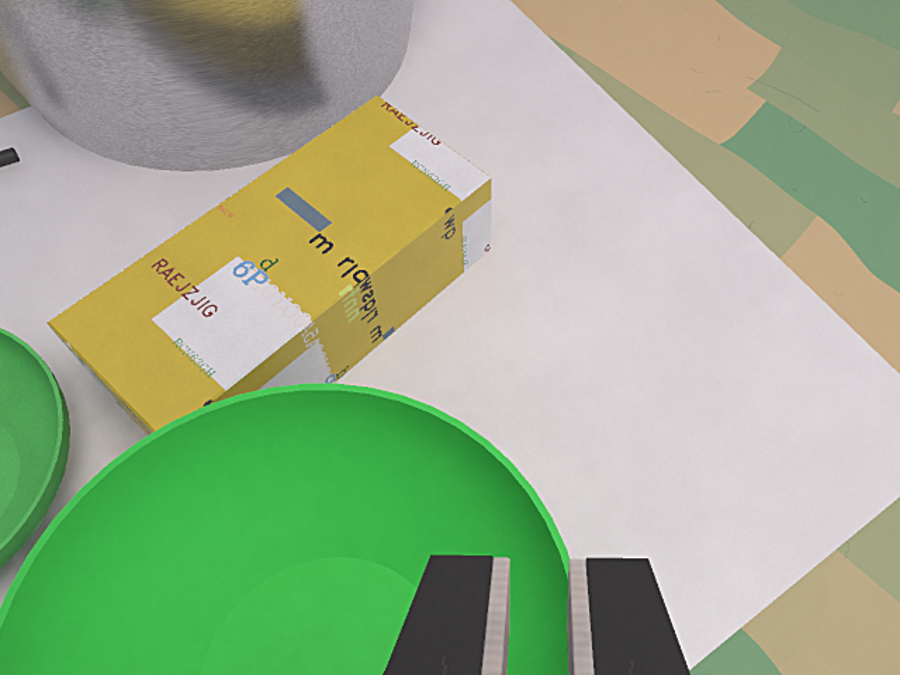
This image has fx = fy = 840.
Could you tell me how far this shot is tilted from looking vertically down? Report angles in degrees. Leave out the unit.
31

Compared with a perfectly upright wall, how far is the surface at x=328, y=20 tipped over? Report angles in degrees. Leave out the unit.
7

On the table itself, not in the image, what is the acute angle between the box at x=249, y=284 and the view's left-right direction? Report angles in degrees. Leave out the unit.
46

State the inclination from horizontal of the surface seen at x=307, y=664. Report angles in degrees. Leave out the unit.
0

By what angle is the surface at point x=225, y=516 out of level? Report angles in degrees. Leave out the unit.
50

